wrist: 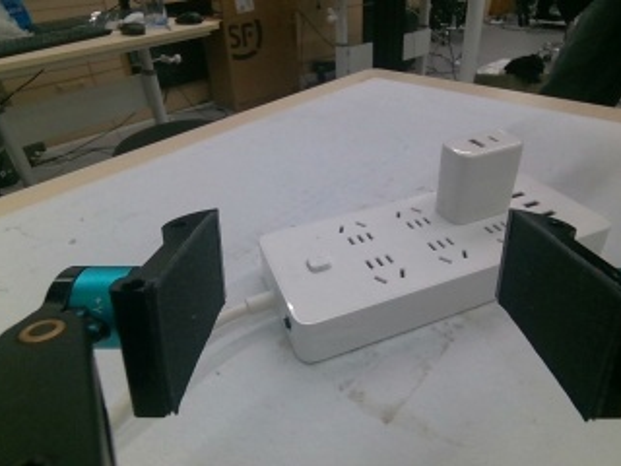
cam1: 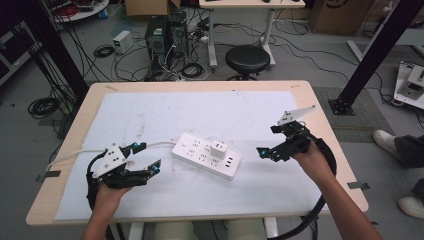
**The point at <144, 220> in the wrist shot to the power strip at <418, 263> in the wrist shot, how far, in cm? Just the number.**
23.2

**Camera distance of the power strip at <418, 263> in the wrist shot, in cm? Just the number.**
24.1

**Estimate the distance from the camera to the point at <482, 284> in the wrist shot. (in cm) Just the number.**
23.9

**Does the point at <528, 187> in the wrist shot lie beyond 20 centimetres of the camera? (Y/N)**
Y.

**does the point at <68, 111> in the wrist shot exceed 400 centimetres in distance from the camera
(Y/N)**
N.

